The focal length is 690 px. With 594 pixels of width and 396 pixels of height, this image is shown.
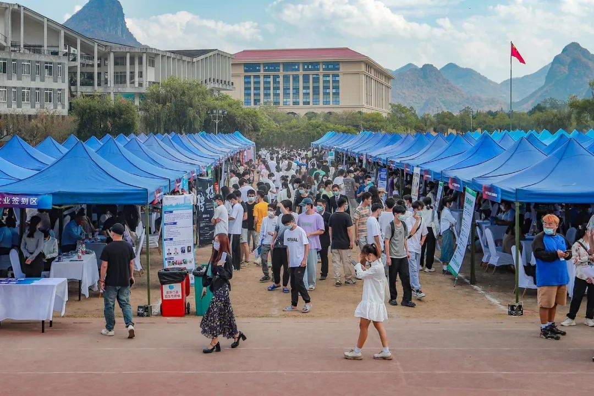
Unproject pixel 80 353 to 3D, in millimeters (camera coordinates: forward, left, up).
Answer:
(8375, 2623, -1883)

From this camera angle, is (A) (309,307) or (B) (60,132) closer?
(A) (309,307)

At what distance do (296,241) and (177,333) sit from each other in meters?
2.43

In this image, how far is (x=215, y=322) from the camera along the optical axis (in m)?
8.28

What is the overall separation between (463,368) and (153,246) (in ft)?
33.6

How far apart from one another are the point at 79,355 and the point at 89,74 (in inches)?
2961

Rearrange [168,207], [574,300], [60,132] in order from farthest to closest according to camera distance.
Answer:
[60,132] > [168,207] > [574,300]

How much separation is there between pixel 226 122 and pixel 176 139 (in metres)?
44.7

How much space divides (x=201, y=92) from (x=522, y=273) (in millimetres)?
54186

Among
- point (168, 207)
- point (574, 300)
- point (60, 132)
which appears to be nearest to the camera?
point (574, 300)

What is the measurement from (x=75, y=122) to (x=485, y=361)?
52751 millimetres

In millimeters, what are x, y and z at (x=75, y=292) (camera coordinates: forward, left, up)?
(12414, 3978, -1695)

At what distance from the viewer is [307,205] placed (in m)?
12.3

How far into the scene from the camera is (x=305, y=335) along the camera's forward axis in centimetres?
925

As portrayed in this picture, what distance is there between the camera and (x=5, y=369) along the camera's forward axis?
25.3 feet

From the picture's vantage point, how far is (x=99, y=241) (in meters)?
13.5

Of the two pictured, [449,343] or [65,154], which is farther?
[65,154]

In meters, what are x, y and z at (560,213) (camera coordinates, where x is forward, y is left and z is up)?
(14.57, -5.55, -0.32)

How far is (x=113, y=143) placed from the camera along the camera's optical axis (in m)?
15.6

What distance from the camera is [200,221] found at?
54.1ft

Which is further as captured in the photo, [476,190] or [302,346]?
[476,190]

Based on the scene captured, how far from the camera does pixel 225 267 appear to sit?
846cm

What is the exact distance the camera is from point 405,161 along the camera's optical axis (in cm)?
2208
